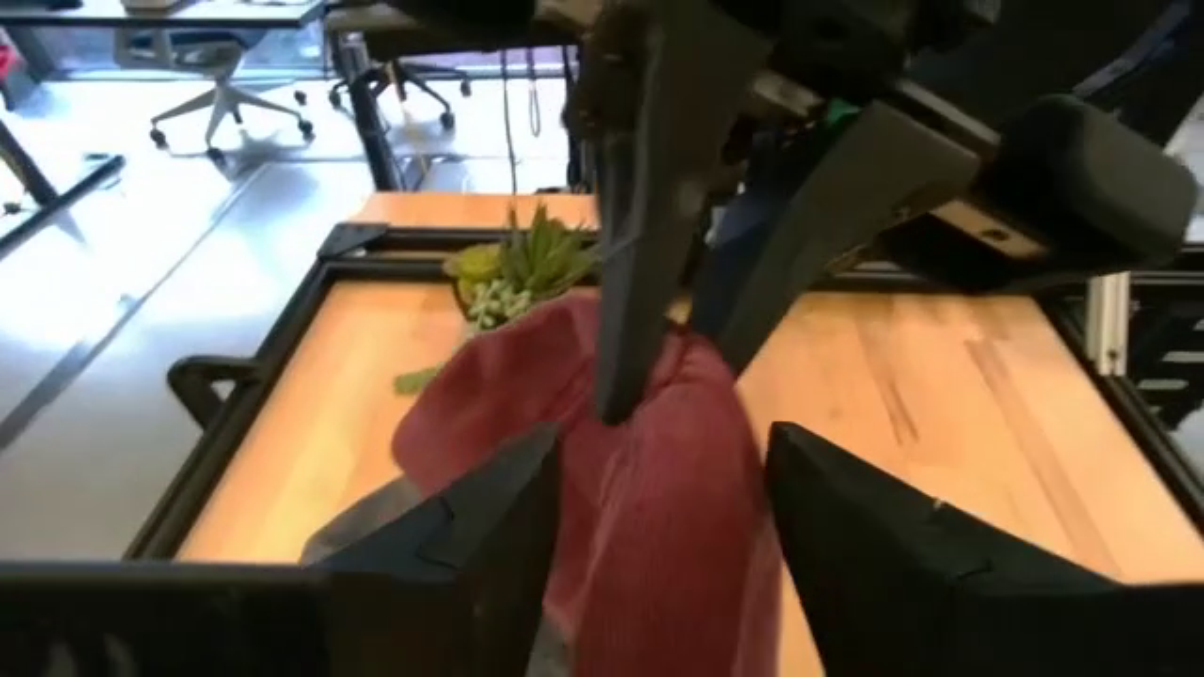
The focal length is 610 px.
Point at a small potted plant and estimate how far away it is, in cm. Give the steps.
Position in the image: (516, 271)
Edge pixels: (454, 294), (582, 227)
Size in pixels = √((582 - 454)² + (294 - 227)²) = 144 px
True size ≈ 12.5 cm
Distance from the camera = focal length · true size / size in pixels = 610 · 12.5 / 144 = 53.0 cm
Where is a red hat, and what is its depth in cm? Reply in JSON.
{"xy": [663, 598], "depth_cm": 9.6}
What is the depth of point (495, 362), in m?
0.147
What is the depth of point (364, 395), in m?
0.518
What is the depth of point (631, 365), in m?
0.122
